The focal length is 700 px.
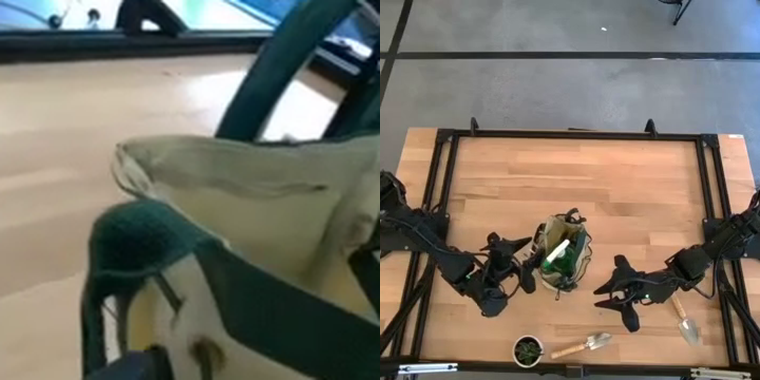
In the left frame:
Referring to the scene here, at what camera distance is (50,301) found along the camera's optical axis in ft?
1.095

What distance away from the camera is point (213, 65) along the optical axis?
2.299ft

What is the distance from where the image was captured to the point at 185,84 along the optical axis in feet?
2.071

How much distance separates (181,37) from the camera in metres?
0.691

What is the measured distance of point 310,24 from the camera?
0.193 metres

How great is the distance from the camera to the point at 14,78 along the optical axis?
1.808ft

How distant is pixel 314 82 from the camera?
2.382 ft

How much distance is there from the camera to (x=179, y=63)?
0.674 meters

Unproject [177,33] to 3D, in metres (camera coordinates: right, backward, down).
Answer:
(-0.010, -0.685, -0.148)

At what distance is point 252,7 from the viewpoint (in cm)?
412.1

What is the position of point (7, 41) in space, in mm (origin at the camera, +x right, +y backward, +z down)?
(-141, -574, -114)
